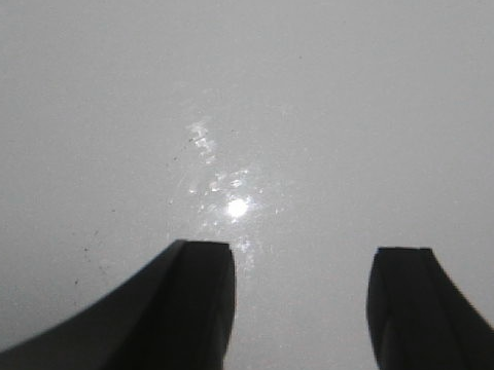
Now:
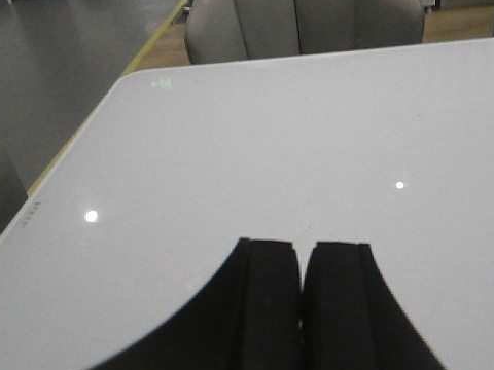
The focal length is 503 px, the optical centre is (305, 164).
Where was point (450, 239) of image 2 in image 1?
[373, 167]
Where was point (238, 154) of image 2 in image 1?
[89, 14]
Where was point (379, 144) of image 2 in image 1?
[290, 5]
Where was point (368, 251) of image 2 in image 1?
on the gripper
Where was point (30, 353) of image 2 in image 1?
out of view
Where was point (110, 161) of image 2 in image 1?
out of view
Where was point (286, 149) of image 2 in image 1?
[160, 8]
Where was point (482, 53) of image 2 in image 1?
out of view
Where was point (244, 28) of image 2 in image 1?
out of view
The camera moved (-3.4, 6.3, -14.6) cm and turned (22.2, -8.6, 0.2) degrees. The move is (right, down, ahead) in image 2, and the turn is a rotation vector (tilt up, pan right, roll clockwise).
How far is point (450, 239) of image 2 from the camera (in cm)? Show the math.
Same point in image 1: (373, 167)
Lens distortion: small
Without the rotation = (373, 167) rotated by (-22.2, 8.6, -0.2) degrees = (463, 377)
Disparity in y = 377 - 239 = 138 px
Pixels from centre = 377 - 164 = 213 px
Depth = (focal length * move down - pixels from centre * move ahead) / disparity = (503 * 6.3 - 213 * (-14.6)) / 138 = (3168.9 - (-3109.8)) / 138 = 6278.7 / 138 = 45.5 cm
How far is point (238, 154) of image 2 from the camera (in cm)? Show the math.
Same point in image 1: (89, 14)
Lens distortion: small
Without the rotation = (89, 14) rotated by (-22.2, 8.6, -0.2) degrees = (180, 217)
Disparity in y = 217 - 154 = 63 px
Pixels from centre = 217 - 164 = 53 px
Depth = (focal length * move down - pixels from centre * move ahead) / disparity = (503 * 6.3 - 53 * (-14.6)) / 63 = (3168.9 - (-773.8)) / 63 = 3942.7 / 63 = 62.6 cm
